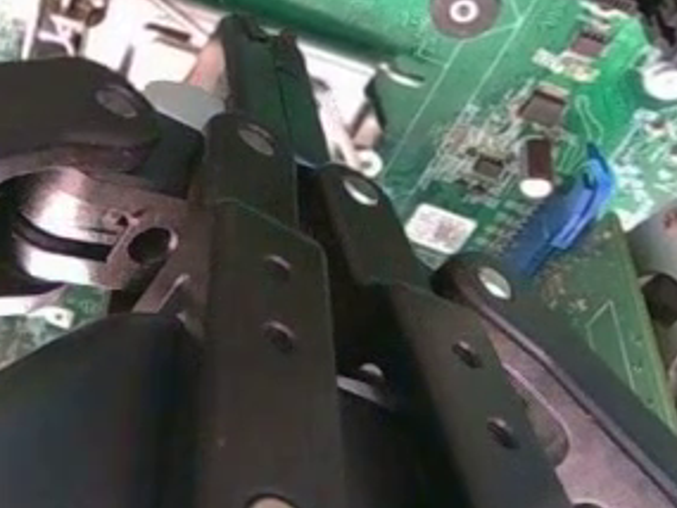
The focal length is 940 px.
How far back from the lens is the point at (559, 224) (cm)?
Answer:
18.9 centimetres
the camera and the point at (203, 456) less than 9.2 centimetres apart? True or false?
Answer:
True
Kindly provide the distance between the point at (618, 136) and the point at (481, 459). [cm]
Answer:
11.9 centimetres
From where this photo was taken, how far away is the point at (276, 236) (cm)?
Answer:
9.8 centimetres
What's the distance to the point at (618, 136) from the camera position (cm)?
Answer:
18.9 centimetres
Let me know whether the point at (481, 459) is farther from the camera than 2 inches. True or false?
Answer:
True
